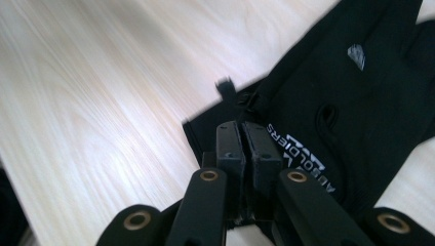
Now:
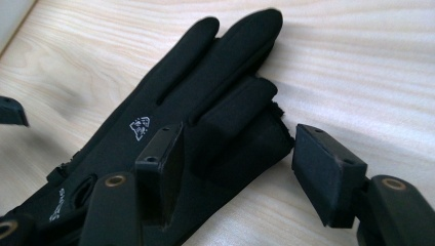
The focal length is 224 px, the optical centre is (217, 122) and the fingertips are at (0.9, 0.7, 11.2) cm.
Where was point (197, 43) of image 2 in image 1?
[397, 33]
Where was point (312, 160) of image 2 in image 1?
out of view
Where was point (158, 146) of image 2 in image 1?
out of view
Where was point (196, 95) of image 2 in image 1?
[394, 77]
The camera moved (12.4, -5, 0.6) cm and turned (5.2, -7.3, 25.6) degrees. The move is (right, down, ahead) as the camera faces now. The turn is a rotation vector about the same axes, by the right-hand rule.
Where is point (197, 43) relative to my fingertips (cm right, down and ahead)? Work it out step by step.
Match in image 1: (397, 33)
Lens distortion: small
With the camera's turn undone = (397, 33) rotated by (-5.2, 7.3, -25.6) degrees = (380, -31)
Shift in x = 380 − 197 = 183 px
Pixels from centre = 380 − 217 = 163 px
Depth = (focal length × move right − pixels from centre × move ahead) ÷ shift = (224 × 12.4 − 163 × 0.6) ÷ 183 = (2777.6 − 97.8) ÷ 183 = 2679.8 ÷ 183 = 14.6 cm
Right of the camera = (x − centre x) × depth ÷ focal length = (197 − 217) × 14.6 ÷ 224 = -1.3 cm
Down from the camera = (y − centre y) × depth ÷ focal length = (43 − 122) × 14.6 ÷ 224 = -5.1 cm
From the fingertips = (right, down, depth) − fingertips = (-1.3, -5.1, 14.6) − (0.9, 0.7, 11.2) = (-2.2, -5.8, 3.4) cm
Between the fingers? no
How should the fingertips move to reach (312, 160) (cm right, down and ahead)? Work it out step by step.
Match in image 1: out of view, so can't triangulate
Depth by eye ≈ 8.2 cm
Right of the camera = (x − centre x) × depth ÷ focal length = (312 − 217) × 8.2 ÷ 224 = 3.5 cm
Down from the camera = (y − centre y) × depth ÷ focal length = (160 − 122) × 8.2 ÷ 224 = 1.4 cm
From the fingertips = (right, down, depth) − fingertips = (3.5, 1.4, 8.2) − (0.9, 0.7, 11.2) = (2.6, 0.7, -3.0) cm
Between the fingers? maybe
